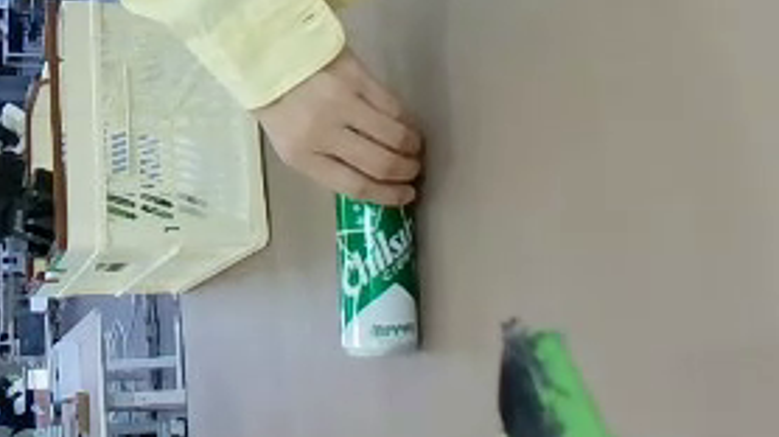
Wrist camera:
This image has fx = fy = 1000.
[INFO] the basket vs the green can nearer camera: The green can.
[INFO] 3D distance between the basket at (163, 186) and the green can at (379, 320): 34.6 centimeters.
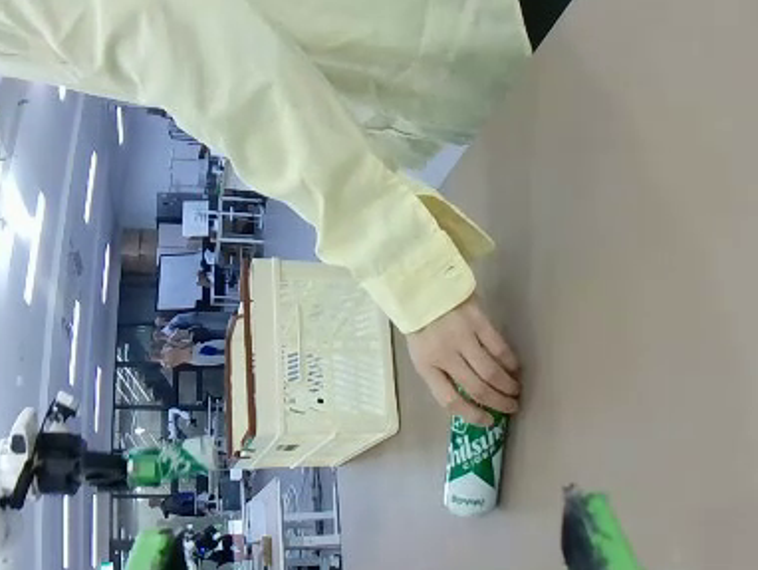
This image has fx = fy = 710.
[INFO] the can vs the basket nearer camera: The can.
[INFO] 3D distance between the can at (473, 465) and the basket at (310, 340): 37.6 centimeters.
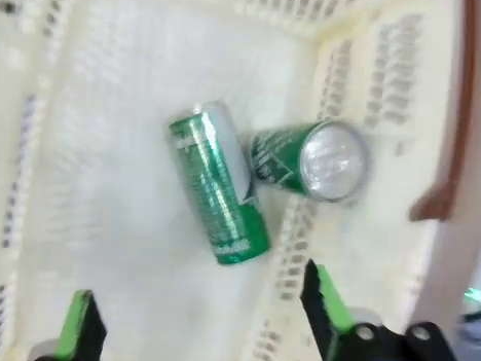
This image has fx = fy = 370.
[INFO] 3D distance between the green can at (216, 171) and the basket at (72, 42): 17.4 centimeters.
